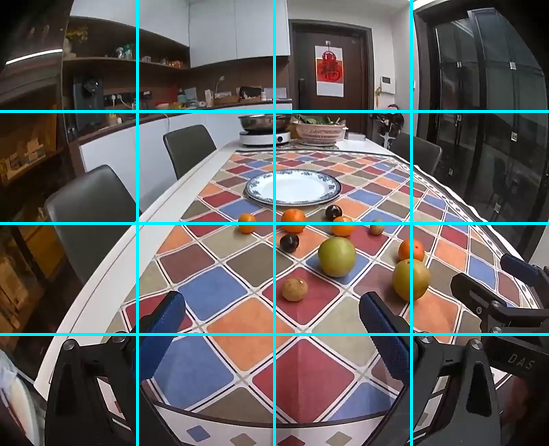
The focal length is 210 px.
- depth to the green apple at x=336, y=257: 22.9 cm
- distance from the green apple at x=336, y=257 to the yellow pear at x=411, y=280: 9.1 cm
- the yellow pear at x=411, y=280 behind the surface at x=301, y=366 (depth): 2.7 cm
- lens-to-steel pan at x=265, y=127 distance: 86.4 cm
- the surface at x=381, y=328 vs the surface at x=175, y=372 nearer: The surface at x=381, y=328
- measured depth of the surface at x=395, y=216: 37.0 cm
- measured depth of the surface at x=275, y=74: 181.5 cm
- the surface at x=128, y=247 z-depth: 32.5 cm
